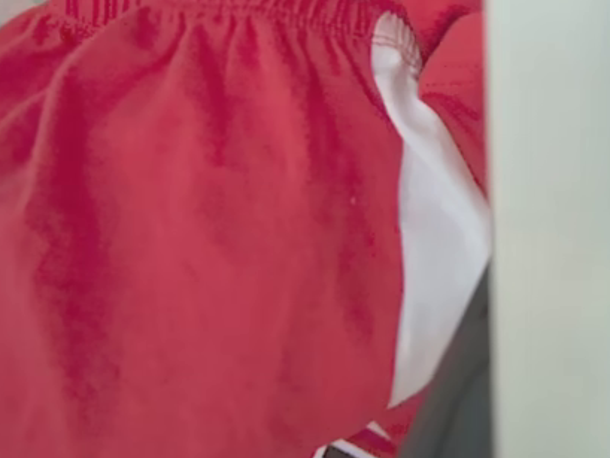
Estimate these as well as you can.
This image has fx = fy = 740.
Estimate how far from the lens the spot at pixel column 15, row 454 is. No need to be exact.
Approx. 17cm

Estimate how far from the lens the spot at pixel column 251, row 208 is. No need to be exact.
Approx. 16cm

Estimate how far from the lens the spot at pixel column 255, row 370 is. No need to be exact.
Approx. 16cm

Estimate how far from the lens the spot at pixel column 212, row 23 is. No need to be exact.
Approx. 16cm

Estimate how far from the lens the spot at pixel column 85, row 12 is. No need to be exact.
Approx. 18cm

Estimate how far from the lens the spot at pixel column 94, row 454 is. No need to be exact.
Approx. 17cm

